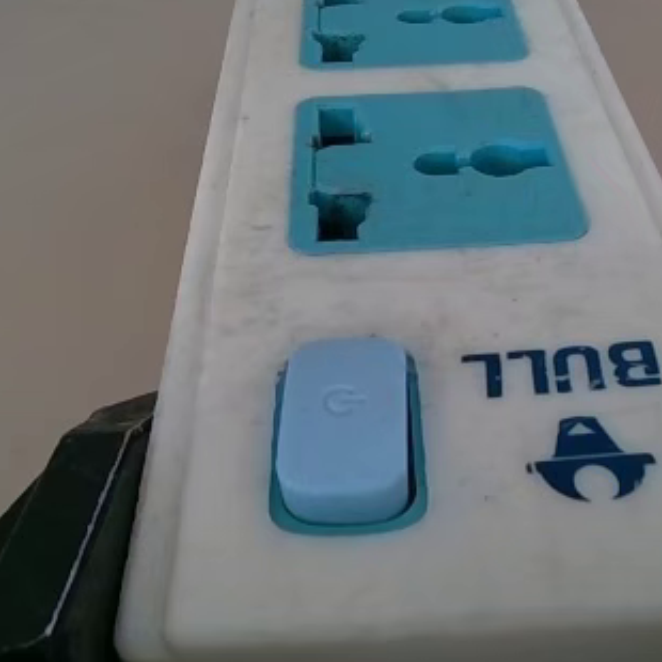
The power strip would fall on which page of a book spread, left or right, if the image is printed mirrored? Left.
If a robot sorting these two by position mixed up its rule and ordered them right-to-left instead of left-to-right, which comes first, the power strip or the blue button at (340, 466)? The power strip.
